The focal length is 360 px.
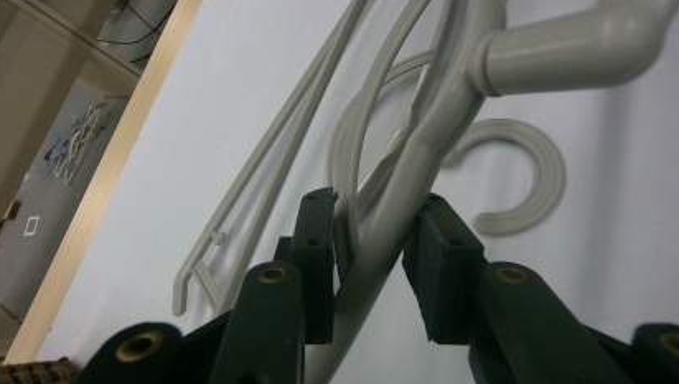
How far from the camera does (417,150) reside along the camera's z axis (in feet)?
0.27

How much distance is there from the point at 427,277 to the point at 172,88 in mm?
374

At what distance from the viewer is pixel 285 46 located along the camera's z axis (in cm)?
31.1

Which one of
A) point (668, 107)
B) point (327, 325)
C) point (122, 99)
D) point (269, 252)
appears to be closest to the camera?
point (327, 325)

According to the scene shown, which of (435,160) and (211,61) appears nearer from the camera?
(435,160)

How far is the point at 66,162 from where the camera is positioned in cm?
177.9

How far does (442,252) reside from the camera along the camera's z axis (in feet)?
0.24

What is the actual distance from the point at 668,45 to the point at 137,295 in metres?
0.38

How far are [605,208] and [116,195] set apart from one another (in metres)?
0.40

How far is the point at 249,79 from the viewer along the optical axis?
0.32 m

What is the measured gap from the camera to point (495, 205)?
7.45 inches

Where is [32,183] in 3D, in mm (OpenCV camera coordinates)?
(-1615, -43, 1869)

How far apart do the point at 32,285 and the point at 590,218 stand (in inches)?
80.94

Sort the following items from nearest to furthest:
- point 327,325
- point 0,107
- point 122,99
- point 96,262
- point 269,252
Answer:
point 327,325 → point 269,252 → point 96,262 → point 0,107 → point 122,99

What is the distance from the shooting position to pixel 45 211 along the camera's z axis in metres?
1.72

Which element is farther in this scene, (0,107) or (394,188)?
(0,107)

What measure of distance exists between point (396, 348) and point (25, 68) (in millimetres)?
1564

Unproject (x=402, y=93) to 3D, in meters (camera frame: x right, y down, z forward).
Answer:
(0.043, -0.066, 0.239)

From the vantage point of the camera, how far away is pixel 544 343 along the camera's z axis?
0.176ft

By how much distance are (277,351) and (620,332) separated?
0.16 meters

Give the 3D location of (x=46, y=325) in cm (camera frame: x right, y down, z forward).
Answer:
(-29.4, 13.4, 35.7)

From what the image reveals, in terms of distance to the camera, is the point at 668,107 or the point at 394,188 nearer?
the point at 394,188

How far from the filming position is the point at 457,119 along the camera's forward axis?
7.6 cm
